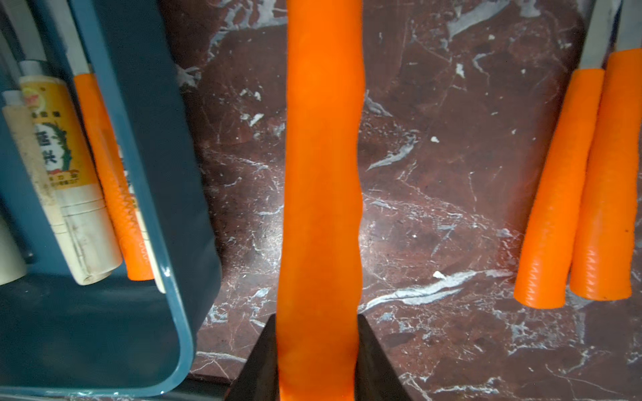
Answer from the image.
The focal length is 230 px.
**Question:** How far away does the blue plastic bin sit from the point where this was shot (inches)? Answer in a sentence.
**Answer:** The blue plastic bin is at a depth of 7.1 inches.

